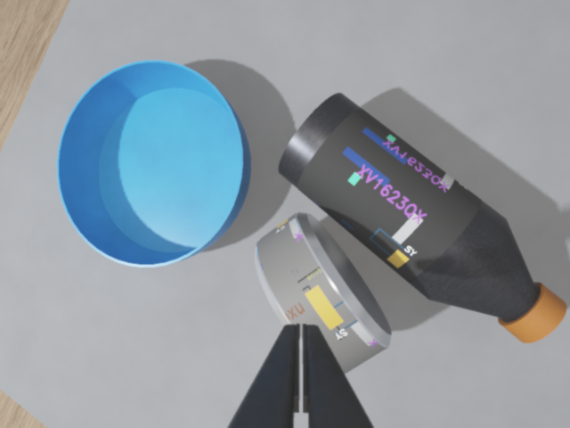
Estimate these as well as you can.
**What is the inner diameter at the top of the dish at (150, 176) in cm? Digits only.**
13

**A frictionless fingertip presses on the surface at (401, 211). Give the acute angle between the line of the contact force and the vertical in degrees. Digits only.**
8

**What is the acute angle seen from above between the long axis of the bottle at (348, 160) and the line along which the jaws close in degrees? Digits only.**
40

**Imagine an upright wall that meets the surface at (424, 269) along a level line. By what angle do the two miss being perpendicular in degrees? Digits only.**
39

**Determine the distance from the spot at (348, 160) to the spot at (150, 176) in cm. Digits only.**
16

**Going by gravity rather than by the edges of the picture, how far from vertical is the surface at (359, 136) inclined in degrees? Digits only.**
65

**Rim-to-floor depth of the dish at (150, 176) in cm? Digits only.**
3

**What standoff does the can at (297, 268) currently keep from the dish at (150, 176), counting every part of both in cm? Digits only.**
3

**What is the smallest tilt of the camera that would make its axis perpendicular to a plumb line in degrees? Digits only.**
78

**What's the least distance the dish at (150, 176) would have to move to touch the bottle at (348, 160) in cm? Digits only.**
2

